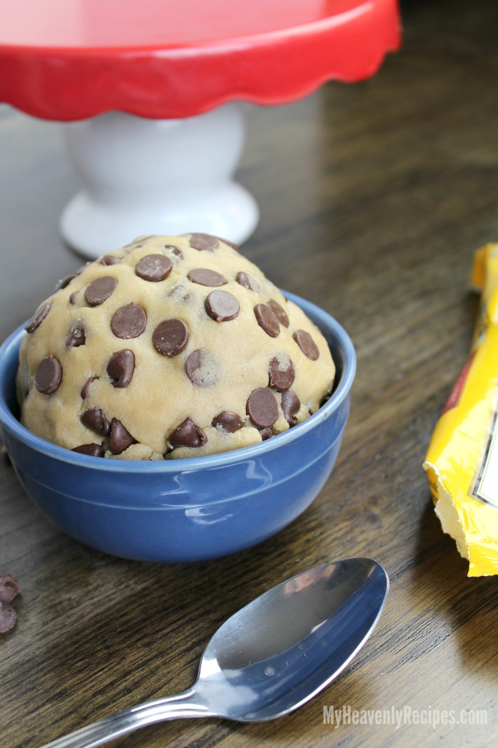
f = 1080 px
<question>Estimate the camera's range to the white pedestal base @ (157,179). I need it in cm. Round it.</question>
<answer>51 centimeters</answer>
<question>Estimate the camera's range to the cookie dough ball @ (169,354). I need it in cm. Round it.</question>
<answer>33 centimeters</answer>
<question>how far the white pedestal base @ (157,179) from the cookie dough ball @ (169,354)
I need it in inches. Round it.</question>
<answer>8 inches</answer>
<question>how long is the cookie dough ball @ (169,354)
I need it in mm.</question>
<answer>96 millimeters</answer>
